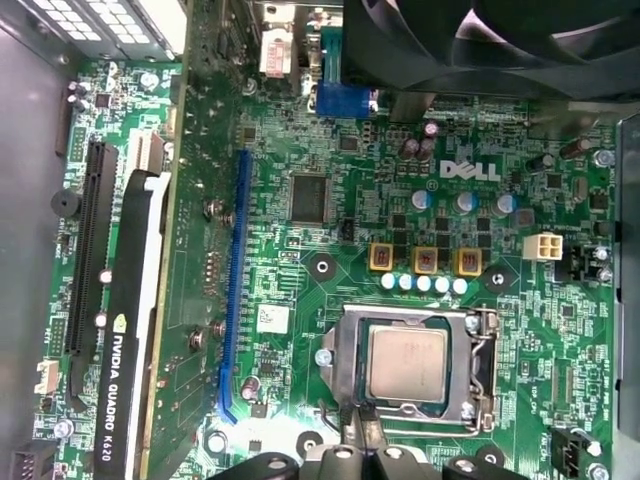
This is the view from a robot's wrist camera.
I'm trying to figure out if pixel column 51, row 283 or pixel column 555, row 28 is closer to the camera. Which?

pixel column 555, row 28

Which of pixel column 461, row 31 and pixel column 324, row 98 is at the front, depth-wise?

pixel column 461, row 31

Estimate depth: pixel column 74, row 144. Answer in centimetres. Don't use digits.

eighteen centimetres

What's the distance to pixel column 525, row 440 from the camera position, in centimetres? Don't use digits.

sixteen centimetres

Pixel column 525, row 440 from pixel column 51, row 283, distance, in centimetres? Don't use digits.

twenty-one centimetres

What's the 3D distance pixel column 555, row 28 to pixel column 74, row 144, in centimetres? Don't use digits.

nineteen centimetres

What's the depth of pixel column 79, row 312 in this frame, in centimetres? Don't use digits.

sixteen centimetres

